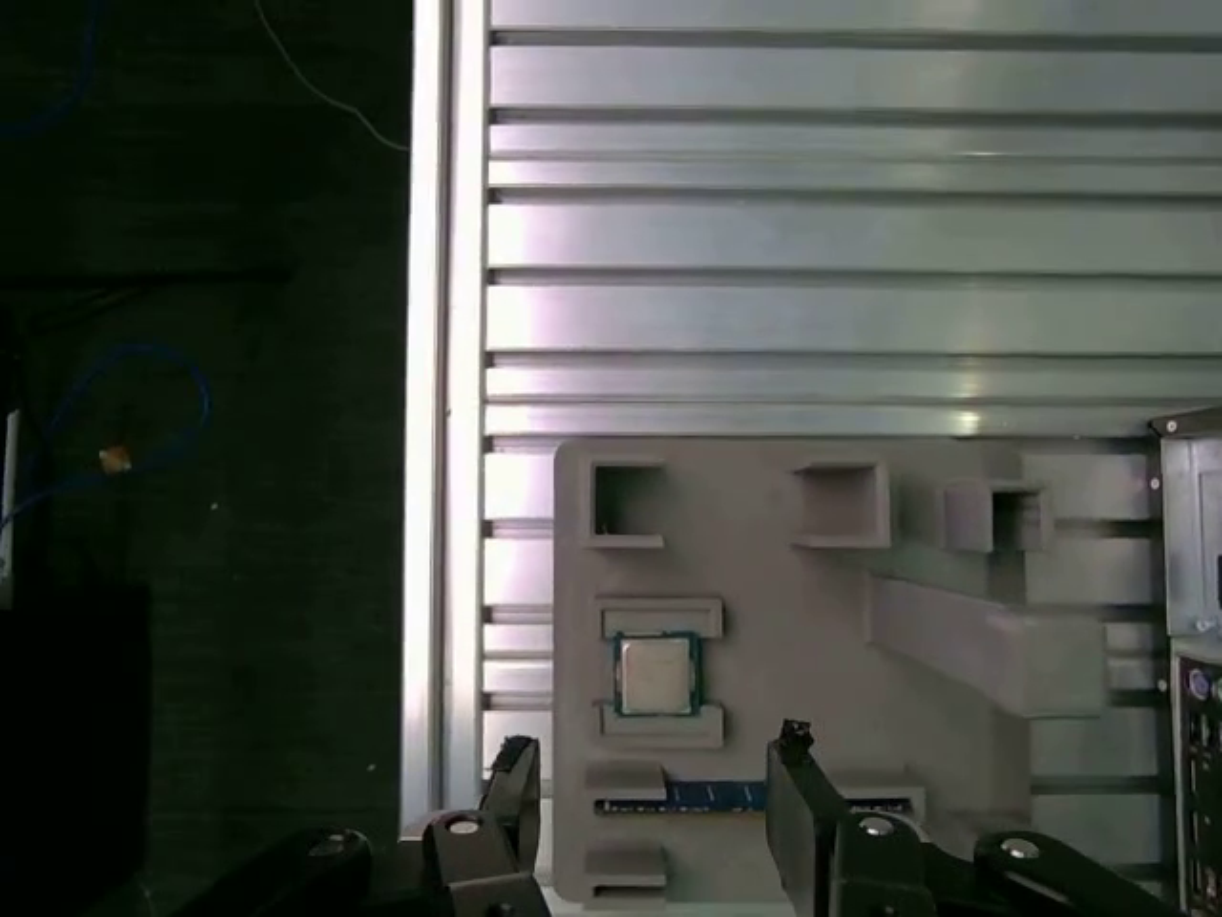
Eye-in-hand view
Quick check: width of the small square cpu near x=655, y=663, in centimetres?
3.7

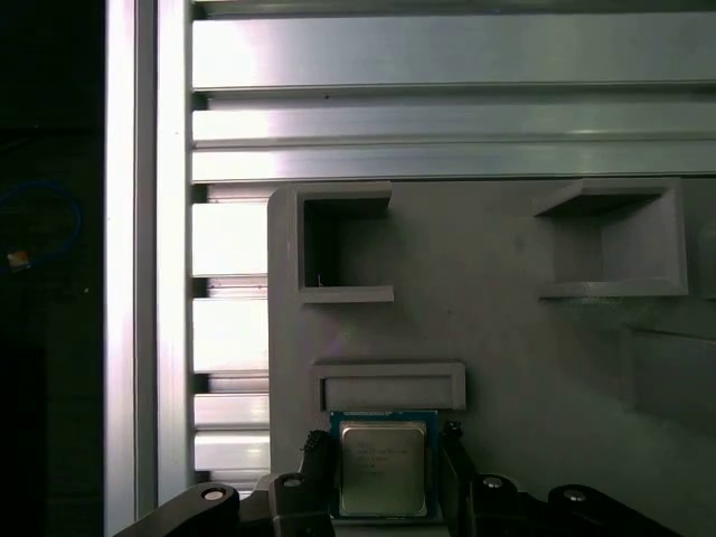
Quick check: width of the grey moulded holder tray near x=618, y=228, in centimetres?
4.6

